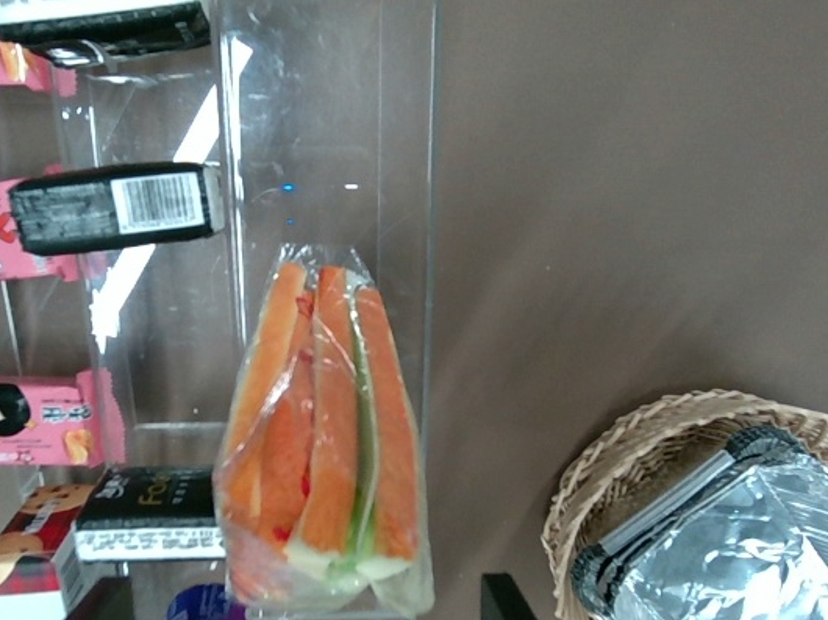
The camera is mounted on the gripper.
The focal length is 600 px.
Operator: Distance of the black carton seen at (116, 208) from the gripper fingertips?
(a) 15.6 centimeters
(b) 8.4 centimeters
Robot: a
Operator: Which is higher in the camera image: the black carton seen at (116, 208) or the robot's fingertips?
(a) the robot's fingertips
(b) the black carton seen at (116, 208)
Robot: b
